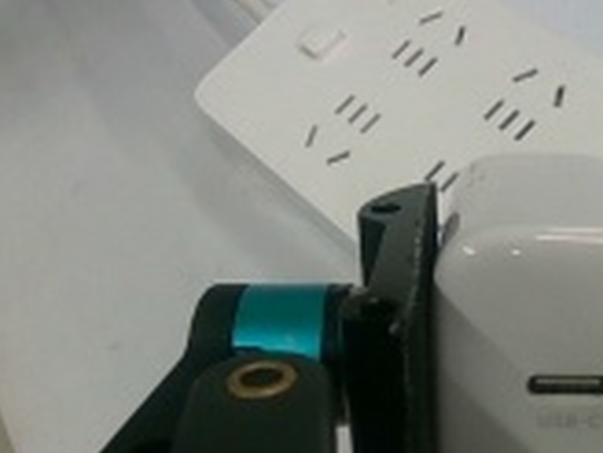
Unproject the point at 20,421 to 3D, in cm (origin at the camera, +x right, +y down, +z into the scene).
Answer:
(-9.2, 6.6, 29.1)

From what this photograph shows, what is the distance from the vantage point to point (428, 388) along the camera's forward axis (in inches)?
3.66

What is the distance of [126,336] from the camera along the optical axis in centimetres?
28.8

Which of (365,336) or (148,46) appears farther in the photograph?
(148,46)

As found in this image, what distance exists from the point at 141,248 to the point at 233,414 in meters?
0.238

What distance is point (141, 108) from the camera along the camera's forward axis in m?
0.344

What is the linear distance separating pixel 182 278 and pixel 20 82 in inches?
5.77

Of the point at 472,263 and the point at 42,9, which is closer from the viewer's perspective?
the point at 472,263

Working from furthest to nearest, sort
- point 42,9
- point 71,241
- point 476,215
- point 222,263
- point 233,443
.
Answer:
point 42,9, point 71,241, point 222,263, point 476,215, point 233,443

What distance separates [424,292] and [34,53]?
0.338 m

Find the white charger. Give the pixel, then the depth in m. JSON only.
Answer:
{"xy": [571, 406], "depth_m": 0.088}

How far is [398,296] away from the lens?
0.084 metres

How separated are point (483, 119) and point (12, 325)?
18.8cm

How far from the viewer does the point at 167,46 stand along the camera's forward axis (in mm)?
357

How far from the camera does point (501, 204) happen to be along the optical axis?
0.094m

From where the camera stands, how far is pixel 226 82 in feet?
0.931

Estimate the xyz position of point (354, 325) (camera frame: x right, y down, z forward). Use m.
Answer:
(0.006, 0.010, 0.082)

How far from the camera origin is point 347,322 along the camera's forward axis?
8.2 centimetres
